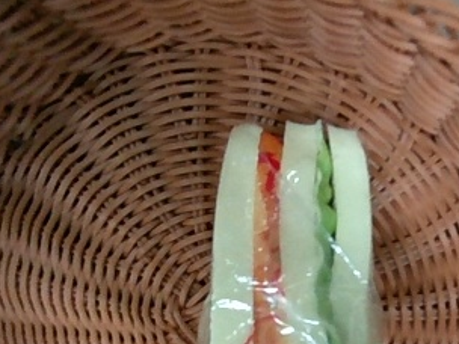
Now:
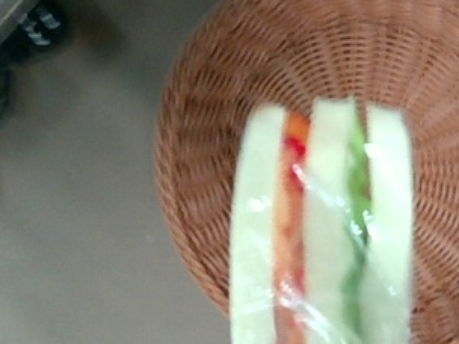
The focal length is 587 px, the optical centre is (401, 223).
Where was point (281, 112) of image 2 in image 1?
moved
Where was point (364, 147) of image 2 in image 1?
moved
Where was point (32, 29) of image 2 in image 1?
out of view
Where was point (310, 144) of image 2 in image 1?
moved
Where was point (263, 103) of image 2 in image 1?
[31, 188]
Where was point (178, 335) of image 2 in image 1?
out of view
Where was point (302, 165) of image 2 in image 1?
moved
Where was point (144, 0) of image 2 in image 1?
out of view
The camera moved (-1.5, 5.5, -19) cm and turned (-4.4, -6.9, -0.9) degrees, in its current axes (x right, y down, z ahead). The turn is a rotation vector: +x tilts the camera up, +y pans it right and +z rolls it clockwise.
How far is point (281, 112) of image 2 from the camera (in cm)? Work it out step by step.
In image 1: it moved, so can't triangulate
Estimated depth: about 18.3 cm
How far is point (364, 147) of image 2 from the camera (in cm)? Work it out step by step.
In image 1: it moved, so can't triangulate
Estimated depth: about 17.4 cm
